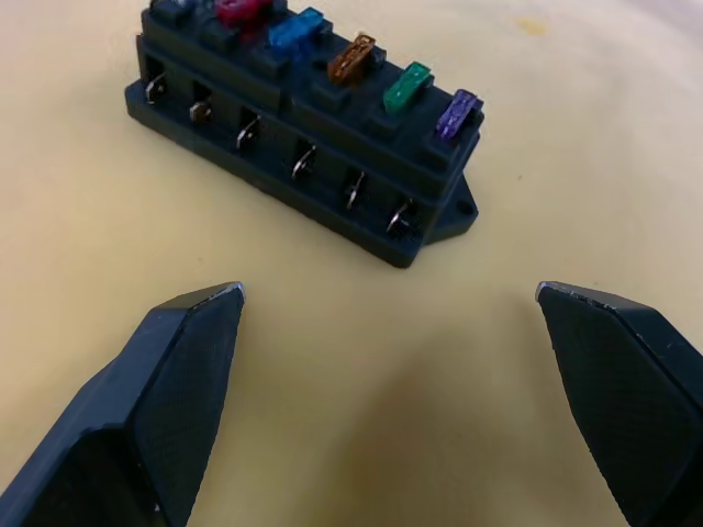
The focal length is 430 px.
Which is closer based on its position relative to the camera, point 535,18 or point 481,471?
point 481,471

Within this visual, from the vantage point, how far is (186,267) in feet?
0.34

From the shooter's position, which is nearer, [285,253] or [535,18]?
[285,253]

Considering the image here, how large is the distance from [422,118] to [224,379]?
3.09 inches

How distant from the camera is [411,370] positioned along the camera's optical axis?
0.330 ft

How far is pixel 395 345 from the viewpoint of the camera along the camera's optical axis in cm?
10.4

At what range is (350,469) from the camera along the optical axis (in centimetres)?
8.6

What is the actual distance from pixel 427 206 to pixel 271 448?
6.5cm

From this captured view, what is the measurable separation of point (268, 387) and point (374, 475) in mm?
28

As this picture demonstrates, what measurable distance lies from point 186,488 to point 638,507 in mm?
71

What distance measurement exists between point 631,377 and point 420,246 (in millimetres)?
58

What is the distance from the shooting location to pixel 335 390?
9.4 cm

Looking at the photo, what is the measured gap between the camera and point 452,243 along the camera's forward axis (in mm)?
127

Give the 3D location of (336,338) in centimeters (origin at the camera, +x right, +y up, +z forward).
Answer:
(-0.3, -1.9, 10.2)

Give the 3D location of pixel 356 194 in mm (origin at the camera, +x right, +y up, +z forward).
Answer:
(1, 16, 113)

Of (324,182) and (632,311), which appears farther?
(324,182)

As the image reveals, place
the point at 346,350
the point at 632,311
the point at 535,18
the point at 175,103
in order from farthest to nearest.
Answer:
the point at 535,18
the point at 175,103
the point at 346,350
the point at 632,311

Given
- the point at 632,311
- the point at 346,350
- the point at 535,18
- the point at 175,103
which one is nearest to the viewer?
the point at 632,311

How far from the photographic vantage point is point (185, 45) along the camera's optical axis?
0.11 m

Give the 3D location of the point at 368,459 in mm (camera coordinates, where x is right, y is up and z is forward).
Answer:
(4, -41, 88)

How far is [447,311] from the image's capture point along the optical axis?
0.11 m

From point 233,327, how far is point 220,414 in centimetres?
1.8

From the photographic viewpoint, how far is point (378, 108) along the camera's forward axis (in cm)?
10.5
